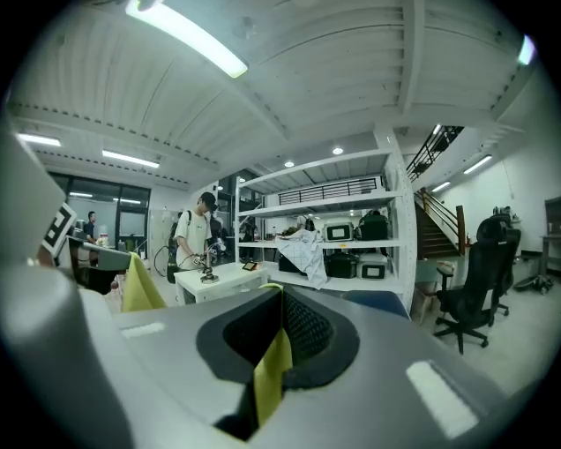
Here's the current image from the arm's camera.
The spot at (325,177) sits 5.5 feet from the camera.
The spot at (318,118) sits 5.6 feet from the camera.
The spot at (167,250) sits 10.1 feet from the camera.
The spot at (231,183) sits 20.7 feet from the camera.
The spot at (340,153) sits 19.0 feet from the camera.
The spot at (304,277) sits 4.7 feet from the camera.
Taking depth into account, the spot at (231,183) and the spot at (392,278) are 22.6 feet apart.
